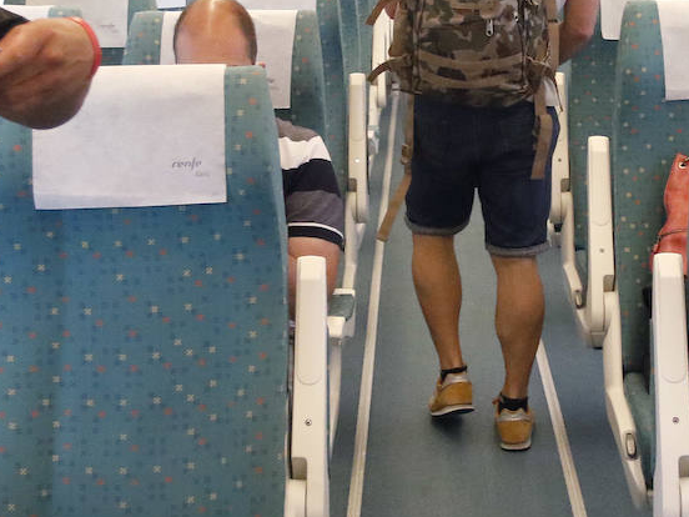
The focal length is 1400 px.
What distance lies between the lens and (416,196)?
408 centimetres

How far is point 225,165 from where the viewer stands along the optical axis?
95.7 inches

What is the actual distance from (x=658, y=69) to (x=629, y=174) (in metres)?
0.27

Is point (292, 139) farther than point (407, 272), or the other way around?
point (407, 272)

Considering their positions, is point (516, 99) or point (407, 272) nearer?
point (516, 99)

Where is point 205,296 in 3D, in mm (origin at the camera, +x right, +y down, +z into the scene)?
(-247, 67, 2476)

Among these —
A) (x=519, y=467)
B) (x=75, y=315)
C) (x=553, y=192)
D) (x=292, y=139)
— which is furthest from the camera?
(x=553, y=192)

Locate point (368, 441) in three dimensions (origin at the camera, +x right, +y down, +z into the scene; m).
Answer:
(0.07, 0.56, 4.37)

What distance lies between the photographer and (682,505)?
2505 mm

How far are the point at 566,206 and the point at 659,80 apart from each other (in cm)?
118

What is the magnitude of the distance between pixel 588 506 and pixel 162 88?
2039mm

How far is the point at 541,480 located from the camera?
408cm

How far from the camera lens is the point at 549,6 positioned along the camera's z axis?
3876mm

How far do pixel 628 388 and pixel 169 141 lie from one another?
4.60 feet

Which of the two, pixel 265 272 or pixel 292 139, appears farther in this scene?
pixel 292 139

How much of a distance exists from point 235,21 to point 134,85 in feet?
3.89

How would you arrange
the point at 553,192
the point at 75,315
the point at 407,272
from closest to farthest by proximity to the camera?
the point at 75,315
the point at 553,192
the point at 407,272

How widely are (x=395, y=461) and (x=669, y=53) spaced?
1.47 meters

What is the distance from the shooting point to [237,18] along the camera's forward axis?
3.57 meters

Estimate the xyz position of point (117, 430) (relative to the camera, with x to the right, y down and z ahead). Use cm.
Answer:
(-40, 30, 248)

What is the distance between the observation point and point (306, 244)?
3300 mm

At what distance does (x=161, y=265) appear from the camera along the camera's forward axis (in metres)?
2.46

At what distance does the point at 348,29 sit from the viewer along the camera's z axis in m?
6.06
